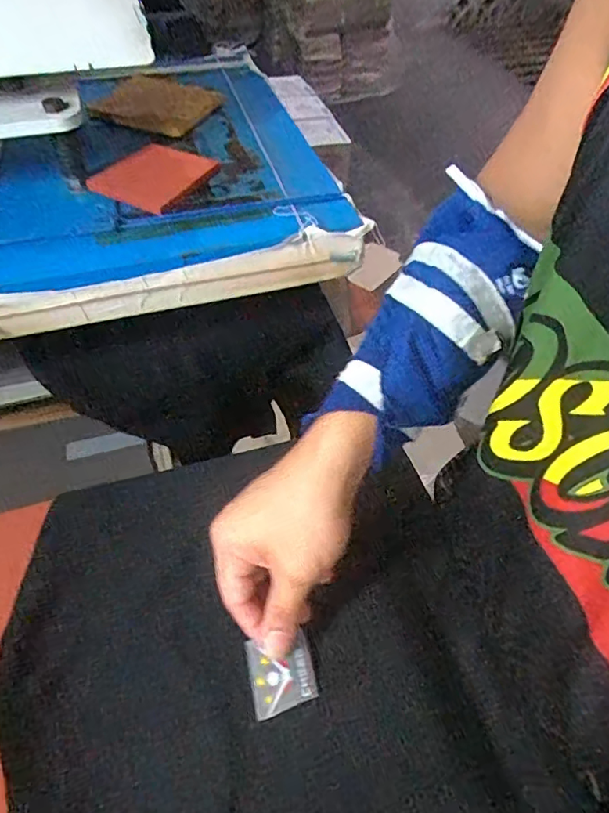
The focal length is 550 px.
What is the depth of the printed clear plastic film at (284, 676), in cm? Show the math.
Edge pixels: (248, 640), (265, 721)
Actual size ≈ 5.1 cm
Size in the image = √((265 − 248)² + (721 − 640)²) = 83 px
Depth = focal length × actual size / size in the image = 550 × 5.1 / 83 = 33.8 cm
